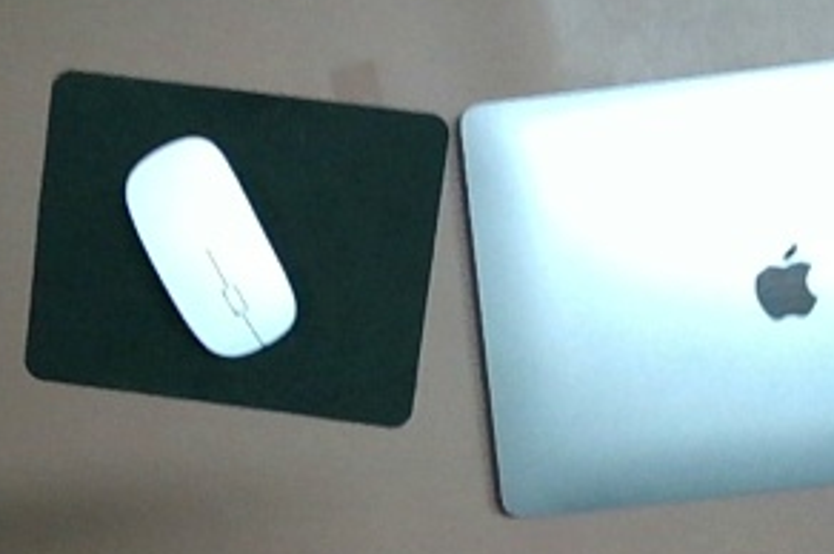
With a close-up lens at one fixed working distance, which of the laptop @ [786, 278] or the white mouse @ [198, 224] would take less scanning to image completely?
The white mouse
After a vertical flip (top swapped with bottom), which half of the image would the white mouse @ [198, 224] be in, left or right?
Left
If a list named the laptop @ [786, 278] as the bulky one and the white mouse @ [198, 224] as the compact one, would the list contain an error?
No
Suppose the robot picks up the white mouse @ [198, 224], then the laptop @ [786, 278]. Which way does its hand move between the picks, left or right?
Right
